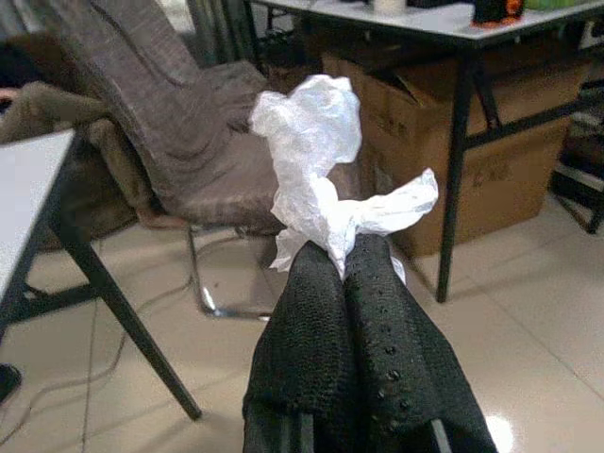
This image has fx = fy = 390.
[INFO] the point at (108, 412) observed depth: 907 mm
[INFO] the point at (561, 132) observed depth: 1048 mm
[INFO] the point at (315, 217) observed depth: 94 mm
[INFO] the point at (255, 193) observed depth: 833 mm
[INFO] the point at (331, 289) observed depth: 71 mm
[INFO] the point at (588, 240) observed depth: 1149 mm
